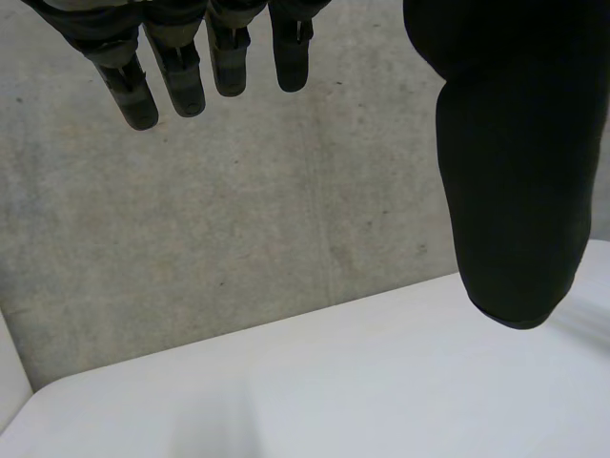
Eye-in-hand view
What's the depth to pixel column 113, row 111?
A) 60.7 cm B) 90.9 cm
A) 60.7 cm
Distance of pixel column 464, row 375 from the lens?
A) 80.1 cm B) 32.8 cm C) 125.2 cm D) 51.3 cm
D) 51.3 cm
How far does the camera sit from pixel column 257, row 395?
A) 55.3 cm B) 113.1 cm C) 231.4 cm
A) 55.3 cm
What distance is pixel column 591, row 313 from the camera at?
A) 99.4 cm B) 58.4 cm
B) 58.4 cm
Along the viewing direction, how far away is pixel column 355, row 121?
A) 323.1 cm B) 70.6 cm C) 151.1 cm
B) 70.6 cm
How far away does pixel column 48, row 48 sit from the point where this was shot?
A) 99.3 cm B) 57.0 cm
B) 57.0 cm
